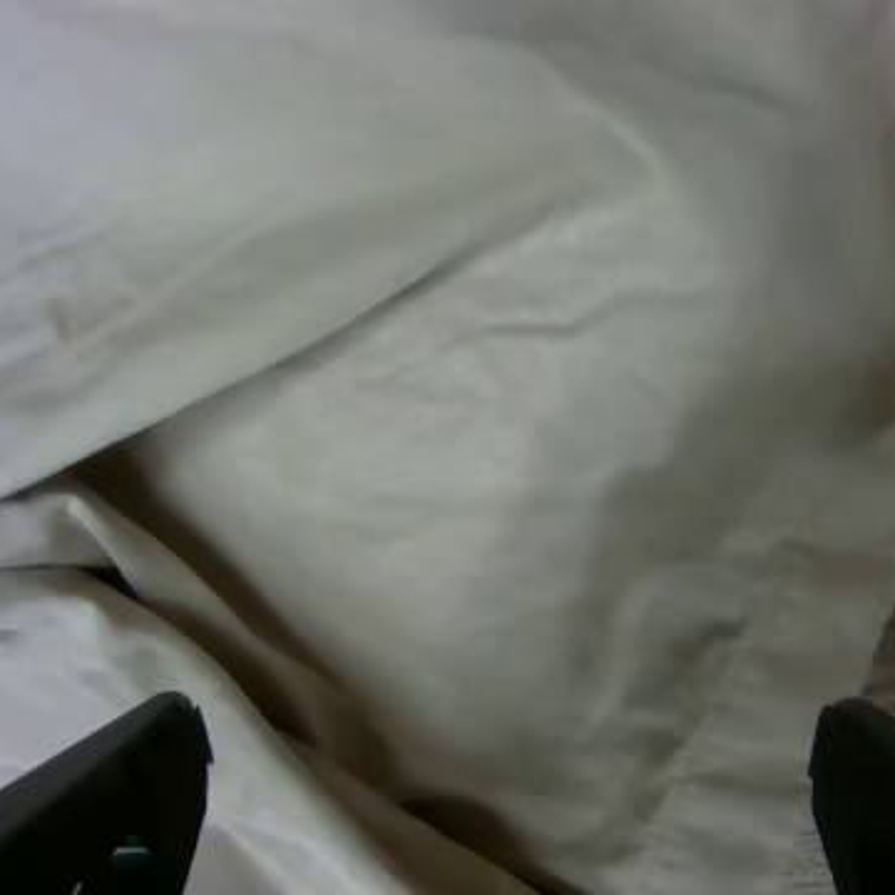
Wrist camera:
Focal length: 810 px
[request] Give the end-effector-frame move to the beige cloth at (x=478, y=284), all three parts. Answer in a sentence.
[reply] The move is 0.7 centimetres to the left, 3.1 centimetres up and 9.6 centimetres forward.
